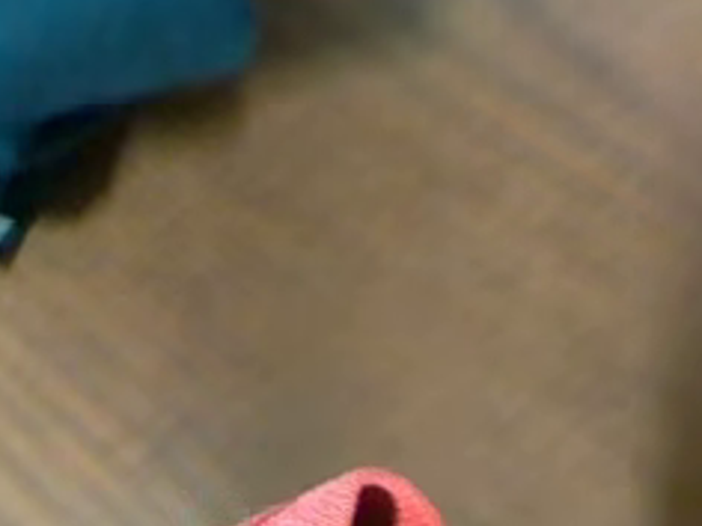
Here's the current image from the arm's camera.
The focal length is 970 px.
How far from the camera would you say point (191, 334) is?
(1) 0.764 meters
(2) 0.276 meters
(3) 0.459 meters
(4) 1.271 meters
2

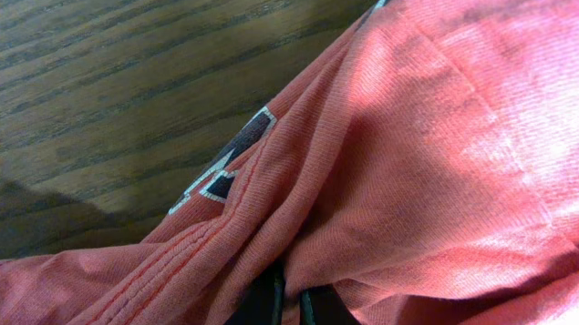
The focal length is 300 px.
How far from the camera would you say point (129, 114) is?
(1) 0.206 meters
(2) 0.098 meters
2

